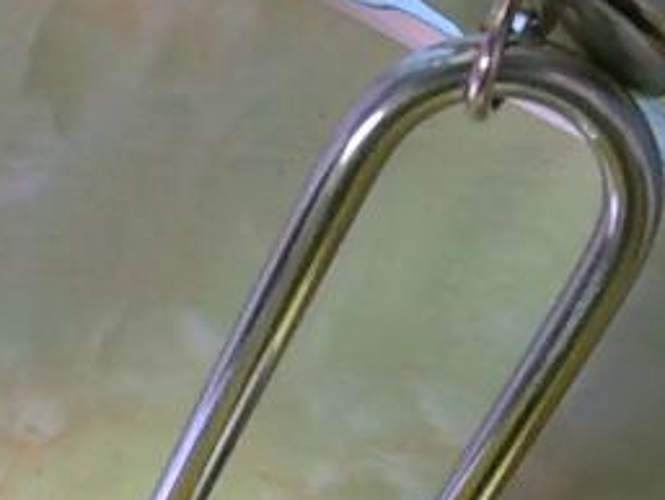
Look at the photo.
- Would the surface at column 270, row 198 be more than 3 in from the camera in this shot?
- yes
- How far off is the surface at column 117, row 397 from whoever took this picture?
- 12.3 cm
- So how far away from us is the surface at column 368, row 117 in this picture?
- 7.0 cm
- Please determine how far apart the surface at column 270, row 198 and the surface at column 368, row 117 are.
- 5.1 cm
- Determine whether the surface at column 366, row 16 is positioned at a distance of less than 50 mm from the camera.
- no
